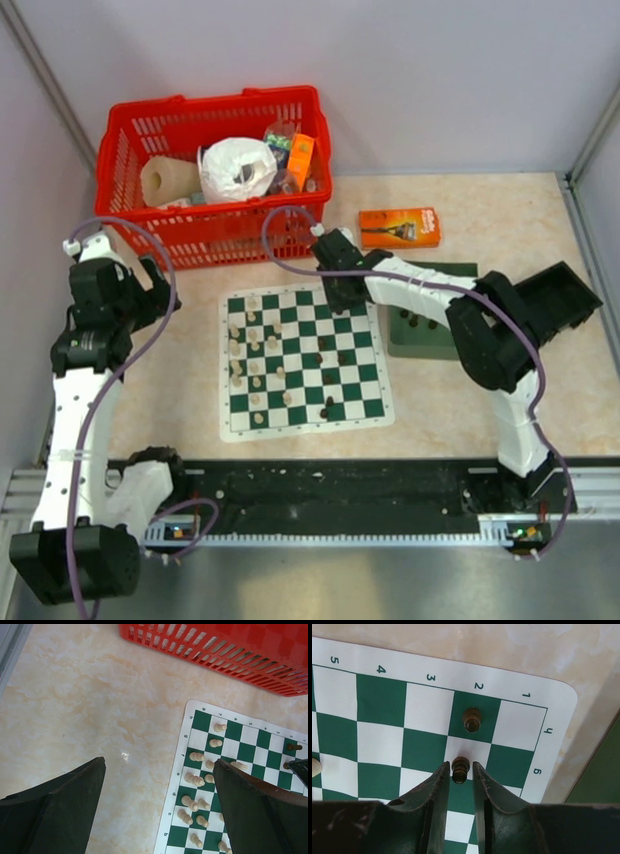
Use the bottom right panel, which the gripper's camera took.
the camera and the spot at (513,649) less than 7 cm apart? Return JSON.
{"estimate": false}
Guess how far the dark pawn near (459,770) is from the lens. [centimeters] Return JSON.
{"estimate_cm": 14.7}
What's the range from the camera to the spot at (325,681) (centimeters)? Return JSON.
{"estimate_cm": 14.5}
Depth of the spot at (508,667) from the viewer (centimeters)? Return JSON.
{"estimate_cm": 13.9}
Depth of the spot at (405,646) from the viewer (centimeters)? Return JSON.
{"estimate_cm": 13.7}
